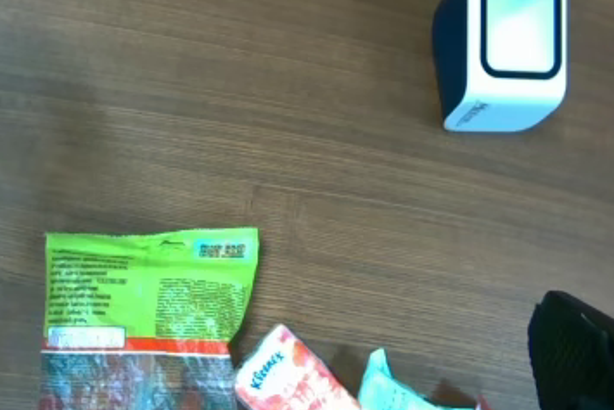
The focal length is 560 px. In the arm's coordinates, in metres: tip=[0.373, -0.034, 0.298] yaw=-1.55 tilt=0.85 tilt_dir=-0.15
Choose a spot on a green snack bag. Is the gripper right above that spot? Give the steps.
Green snack bag: at (153, 315)
Spot straight below the gripper: (166, 339)
Error right in the picture ~ -0.010 m
Error up in the picture ~ 0.014 m
Picture right, in the arm's axes = (cos(yaw), sin(yaw)) = (cos(-1.55), sin(-1.55)) = (0.021, -1.000)
Picture up, in the arm's axes = (-sin(yaw), cos(yaw)) = (1.000, 0.021)
Move = error right * picture right + error up * picture up = -0.010 * (0.021, -1.000) + 0.014 * (1.000, 0.021) = (0.014, 0.010) m
Target = tip + move = (0.373, -0.034) + (0.014, 0.010) = (0.387, -0.024) m
Distance to move = sqrt(0.014**2 + 0.010**2) = 0.017 m
Lined up (within 0.02 m)? 0.017 < 0.02, so yes
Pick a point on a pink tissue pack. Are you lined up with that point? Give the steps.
Pink tissue pack: at (293, 384)
Spot straight below the gripper: (166, 339)
Error right in the picture ~ 0.081 m
Error up in the picture ~ -0.027 m
Picture right, in the arm's axes = (cos(yaw), sin(yaw)) = (cos(-1.55), sin(-1.55)) = (0.021, -1.000)
Picture up, in the arm's axes = (-sin(yaw), cos(yaw)) = (1.000, 0.021)
Move = error right * picture right + error up * picture up = 0.081 * (0.021, -1.000) + (-0.027) * (1.000, 0.021) = (-0.025, -0.082) m
Target = tip + move = (0.373, -0.034) + (-0.025, -0.082) = (0.348, -0.116) m
Distance to move = sqrt((-0.025)**2 + (-0.082)**2) = 0.086 m
Lined up (within 0.02 m)? 0.086 >= 0.02, so no
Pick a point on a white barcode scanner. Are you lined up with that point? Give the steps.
White barcode scanner: at (504, 47)
Spot straight below the gripper: (166, 339)
Error right in the picture ~ 0.243 m
Error up in the picture ~ 0.211 m
Picture right, in the arm's axes = (cos(yaw), sin(yaw)) = (cos(-1.55), sin(-1.55)) = (0.021, -1.000)
Picture up, in the arm's axes = (-sin(yaw), cos(yaw)) = (1.000, 0.021)
Move = error right * picture right + error up * picture up = 0.243 * (0.021, -1.000) + 0.211 * (1.000, 0.021) = (0.216, -0.239) m
Target = tip + move = (0.373, -0.034) + (0.216, -0.239) = (0.589, -0.273) m
Distance to move = sqrt(0.216**2 + (-0.239)**2) = 0.322 m
Lined up (within 0.02 m)? 0.322 >= 0.02, so no
